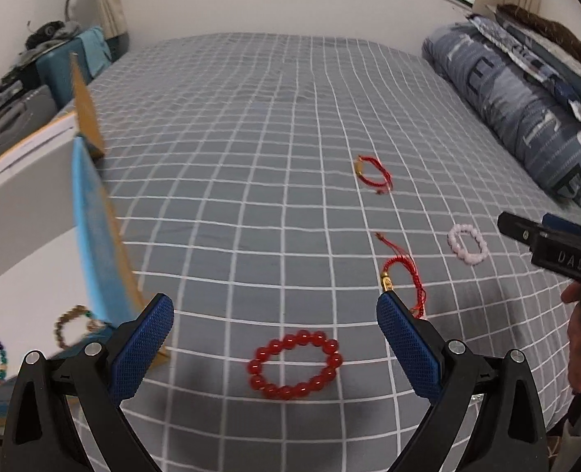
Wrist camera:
Along the camera's viewing axis, the spot at pixel <333, 92> is 58 centimeters out.
The spot at pixel <153, 258> sits 24 centimeters from the camera.
The camera is separated from the spot at pixel <338, 301> by 24 centimeters.
In camera coordinates, the spot at pixel <413, 402> has a depth of 17 centimeters.
The spot at pixel <213, 119> lies at roughly 45 centimeters from the camera.
The depth of the spot at pixel <313, 338> is 21 centimeters.
The actual distance between the spot at pixel <349, 287> and the spot at pixel <333, 92> is close to 55 centimeters.
